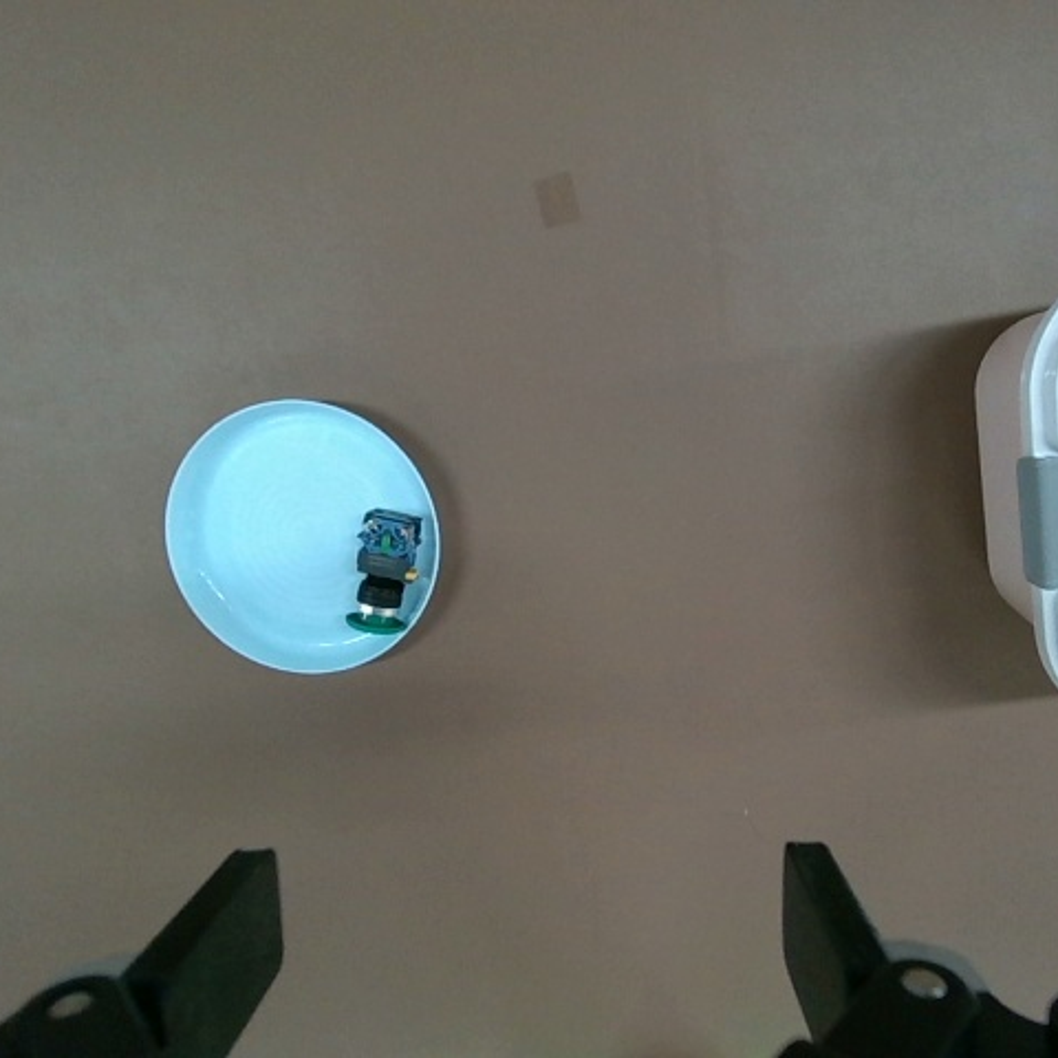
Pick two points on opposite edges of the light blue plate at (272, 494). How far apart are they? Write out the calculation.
Physical size ≈ 18.3 cm
Opposite edges: (209, 628), (395, 443)
Size in pixels = √((395 - 209)² + (628 - 443)²) = 262 px
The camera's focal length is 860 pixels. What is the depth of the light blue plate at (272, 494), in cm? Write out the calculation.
Distance from the camera = focal length × physical size / size in pixels = 860 × 18.3 / 262 = 60.1 cm
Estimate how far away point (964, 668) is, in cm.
57.7
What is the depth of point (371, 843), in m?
0.622
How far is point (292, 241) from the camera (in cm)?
54.4
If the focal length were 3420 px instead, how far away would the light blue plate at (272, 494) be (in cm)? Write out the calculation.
Distance from the camera = focal length × physical size / size in pixels = 3420 × 18.3 / 262 = 238.9 cm
